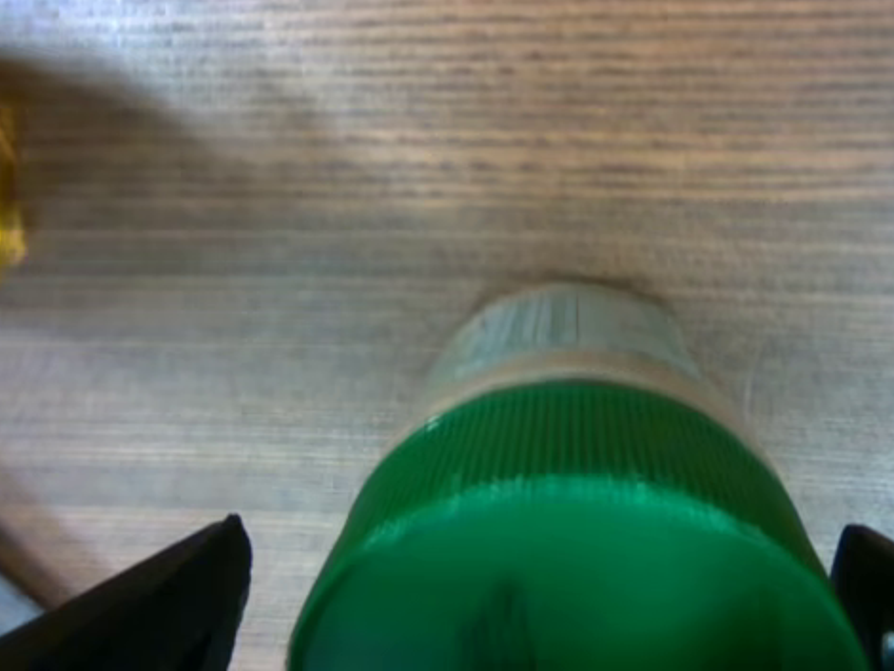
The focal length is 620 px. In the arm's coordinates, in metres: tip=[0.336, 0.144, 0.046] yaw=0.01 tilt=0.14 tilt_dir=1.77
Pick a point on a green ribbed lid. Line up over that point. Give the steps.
Green ribbed lid: pixel (565, 538)
Spot straight below the gripper: (547, 407)
Error right in the picture ≈ 0.004 m
Error up in the picture ≈ 0.023 m (as if seen from straight overhead; perspective puts the point's pixel below the landing spot)
Picture right, in the arm's axes = (cos(yaw), sin(yaw)) = (cos(0.01), sin(0.01)) = (1.000, 0.010)
Picture up, in the arm's axes = (-sin(yaw), cos(yaw)) = (-0.010, 1.000)
Move = error right × picture right + error up × picture up = 0.004 × (1.000, 0.010) + 0.023 × (-0.010, 1.000) = (0.004, 0.023) m
Target = tip + move = (0.336, 0.144) + (0.004, 0.023) = (0.340, 0.167) m
Length of the move = √(0.004² + 0.023²) = 0.023 m
Lined up already (within 0.02 m)? 0.023 ≥ 0.02, so no
